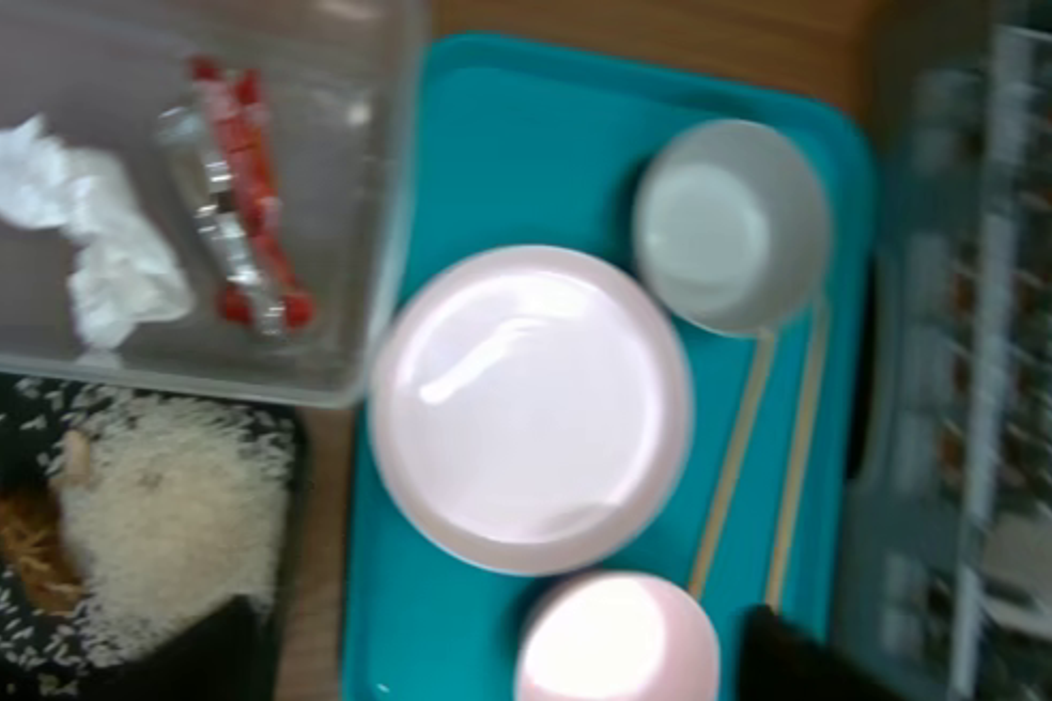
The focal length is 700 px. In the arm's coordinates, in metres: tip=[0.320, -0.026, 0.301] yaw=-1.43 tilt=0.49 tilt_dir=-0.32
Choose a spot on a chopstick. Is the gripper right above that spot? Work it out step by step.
Chopstick: at (745, 426)
Where the gripper would land: (376, 436)
Offset right in the image ≈ 0.232 m
Offset up in the image ≈ 0.001 m
Image right, in the arm's axes = (cos(yaw), sin(yaw)) = (cos(-1.43), sin(-1.43)) = (0.140, -0.990)
Image up, in the arm's axes = (-sin(yaw), cos(yaw)) = (0.990, 0.140)
Move = offset right × image right + offset up × image up = 0.232 × (0.140, -0.990) + 0.001 × (0.990, 0.140) = (0.033, -0.230) m
Goal = tip + move = (0.320, -0.026) + (0.033, -0.230) = (0.353, -0.256) m
Length of the move = √(0.033² + (-0.230)²) = 0.232 m
Lined up (within 0.02 m)? 0.232 ≥ 0.02, so no
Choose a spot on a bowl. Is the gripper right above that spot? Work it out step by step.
Bowl: at (730, 204)
Where the gripper would land: (376, 436)
Offset right in the image ≈ 0.215 m
Offset up in the image ≈ 0.140 m
Image right, in the arm's axes = (cos(yaw), sin(yaw)) = (cos(-1.43), sin(-1.43)) = (0.140, -0.990)
Image up, in the arm's axes = (-sin(yaw), cos(yaw)) = (0.990, 0.140)
Move = offset right × image right + offset up × image up = 0.215 × (0.140, -0.990) + 0.140 × (0.990, 0.140) = (0.169, -0.193) m
Goal = tip + move = (0.320, -0.026) + (0.169, -0.193) = (0.489, -0.219) m
Length of the move = √(0.169² + (-0.193)²) = 0.257 m
Lined up (within 0.02 m)? 0.257 ≥ 0.02, so no
